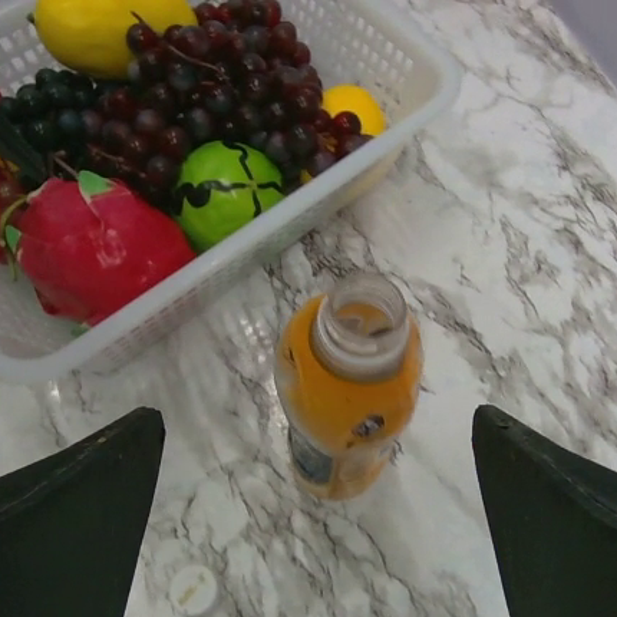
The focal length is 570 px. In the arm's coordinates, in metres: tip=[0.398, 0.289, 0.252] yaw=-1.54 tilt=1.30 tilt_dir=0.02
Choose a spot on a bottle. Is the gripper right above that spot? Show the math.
Bottle: at (349, 365)
Where the gripper would land: (309, 528)
Error right in the image ~ 0.012 m
Error up in the image ~ 0.029 m
Image right, in the arm's axes = (cos(yaw), sin(yaw)) = (cos(-1.54), sin(-1.54)) = (0.031, -1.000)
Image up, in the arm's axes = (-sin(yaw), cos(yaw)) = (1.000, 0.031)
Move = error right * image right + error up * image up = 0.012 * (0.031, -1.000) + 0.029 * (1.000, 0.031) = (0.029, -0.011) m
Goal = tip + move = (0.398, 0.289) + (0.029, -0.011) = (0.427, 0.278) m
Distance to move = sqrt(0.029**2 + (-0.011)**2) = 0.031 m
Lined up (within 0.02 m)? 0.031 >= 0.02, so no
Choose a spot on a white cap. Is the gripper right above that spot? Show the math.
White cap: at (195, 589)
Where the gripper would land: (309, 528)
Error right in the image ~ -0.068 m
Error up in the image ~ -0.036 m
Image right, in the arm's axes = (cos(yaw), sin(yaw)) = (cos(-1.54), sin(-1.54)) = (0.031, -1.000)
Image up, in the arm's axes = (-sin(yaw), cos(yaw)) = (1.000, 0.031)
Move = error right * image right + error up * image up = -0.068 * (0.031, -1.000) + (-0.036) * (1.000, 0.031) = (-0.038, 0.067) m
Goal = tip + move = (0.398, 0.289) + (-0.038, 0.067) = (0.360, 0.356) m
Distance to move = sqrt((-0.038)**2 + 0.067**2) = 0.077 m
Lined up (within 0.02 m)? 0.077 >= 0.02, so no
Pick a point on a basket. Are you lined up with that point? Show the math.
Basket: at (365, 43)
Where the gripper would land: (309, 528)
Error right in the image ~ 0.036 m
Error up in the image ~ 0.331 m
Image right, in the arm's axes = (cos(yaw), sin(yaw)) = (cos(-1.54), sin(-1.54)) = (0.031, -1.000)
Image up, in the arm's axes = (-sin(yaw), cos(yaw)) = (1.000, 0.031)
Move = error right * image right + error up * image up = 0.036 * (0.031, -1.000) + 0.331 * (1.000, 0.031) = (0.332, -0.026) m
Goal = tip + move = (0.398, 0.289) + (0.332, -0.026) = (0.730, 0.263) m
Distance to move = sqrt(0.332**2 + (-0.026)**2) = 0.333 m
Lined up (within 0.02 m)? 0.333 >= 0.02, so no
